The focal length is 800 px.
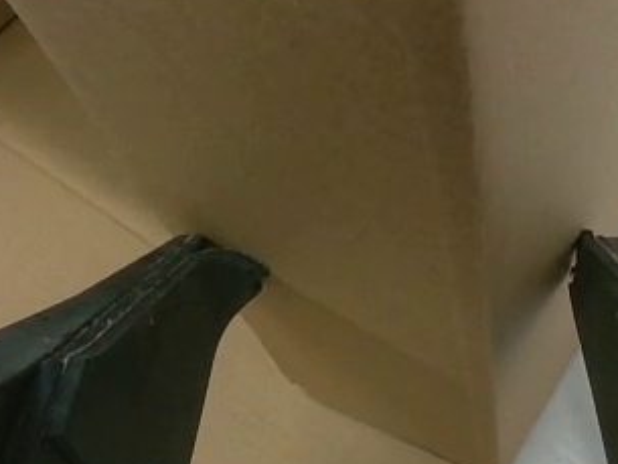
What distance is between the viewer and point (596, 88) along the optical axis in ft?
0.349

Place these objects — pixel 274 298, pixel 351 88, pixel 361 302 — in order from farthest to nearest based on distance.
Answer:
pixel 274 298, pixel 361 302, pixel 351 88

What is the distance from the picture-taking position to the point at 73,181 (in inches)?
11.48

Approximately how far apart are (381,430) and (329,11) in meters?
0.175

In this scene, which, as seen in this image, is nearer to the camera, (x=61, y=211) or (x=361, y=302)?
(x=361, y=302)

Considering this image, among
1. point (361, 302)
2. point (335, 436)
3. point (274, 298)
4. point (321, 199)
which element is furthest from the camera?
point (335, 436)

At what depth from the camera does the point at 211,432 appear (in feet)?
0.795

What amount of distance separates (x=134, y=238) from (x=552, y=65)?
208 mm

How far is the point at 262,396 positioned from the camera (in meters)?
0.242

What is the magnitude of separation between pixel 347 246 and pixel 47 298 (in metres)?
0.185

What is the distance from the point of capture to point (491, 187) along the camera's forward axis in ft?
0.289

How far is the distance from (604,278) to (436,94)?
0.078 meters

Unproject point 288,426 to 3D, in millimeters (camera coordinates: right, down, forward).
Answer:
(-5, 54, 236)

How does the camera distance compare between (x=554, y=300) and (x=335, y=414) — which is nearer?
(x=554, y=300)

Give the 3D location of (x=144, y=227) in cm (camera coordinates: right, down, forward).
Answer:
(-5.4, -0.2, 27.6)

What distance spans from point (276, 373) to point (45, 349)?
0.495 feet

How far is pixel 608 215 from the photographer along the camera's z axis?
6.30 inches

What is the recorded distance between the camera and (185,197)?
0.441 feet

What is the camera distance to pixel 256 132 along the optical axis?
0.098 metres

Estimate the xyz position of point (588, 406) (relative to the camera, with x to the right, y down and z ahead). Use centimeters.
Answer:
(7.5, 4.7, 21.3)

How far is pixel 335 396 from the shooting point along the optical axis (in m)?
0.215

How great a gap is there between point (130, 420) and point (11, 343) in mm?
21

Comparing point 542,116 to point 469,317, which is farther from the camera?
point 469,317
